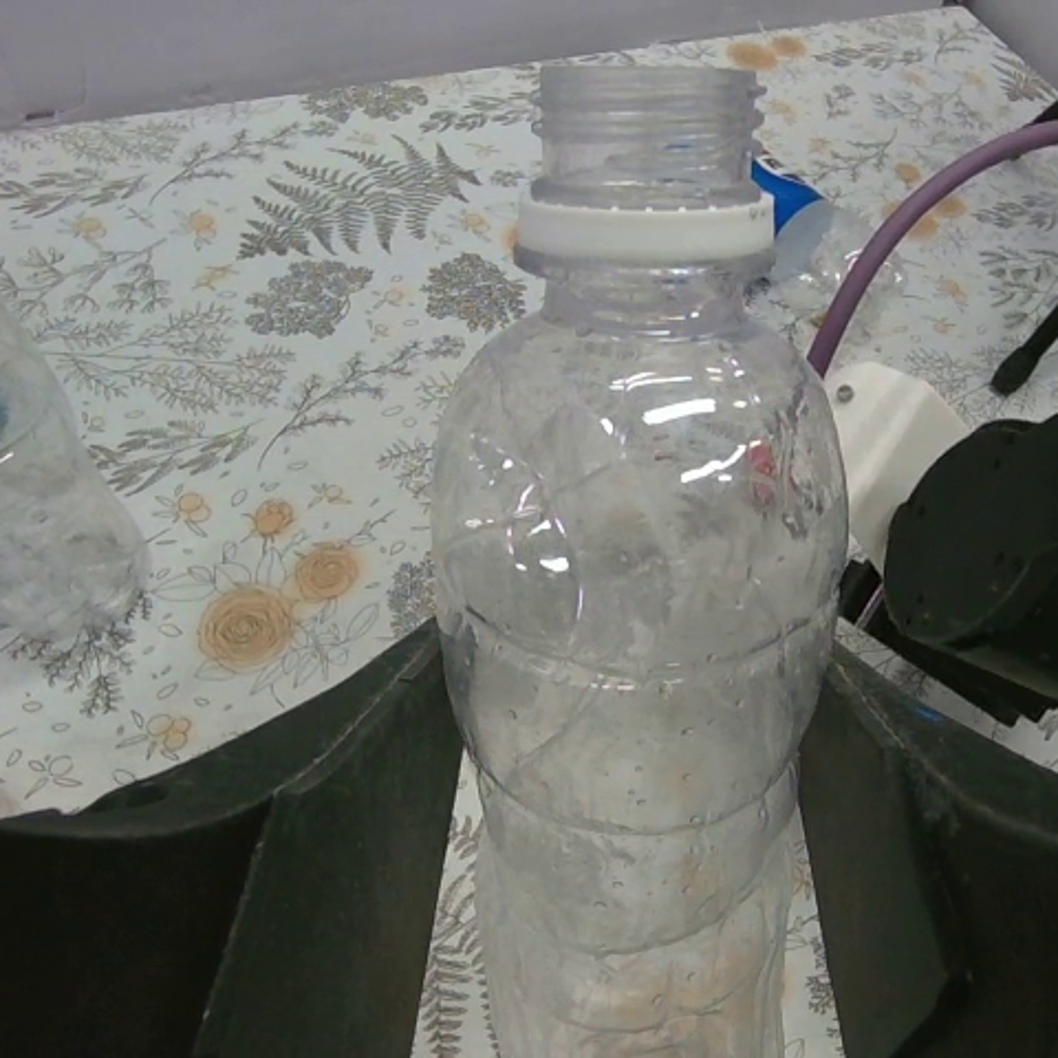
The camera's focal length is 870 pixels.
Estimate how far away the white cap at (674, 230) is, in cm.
10.0
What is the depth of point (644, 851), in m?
0.119
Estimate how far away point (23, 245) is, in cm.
46.4
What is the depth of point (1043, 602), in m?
0.190
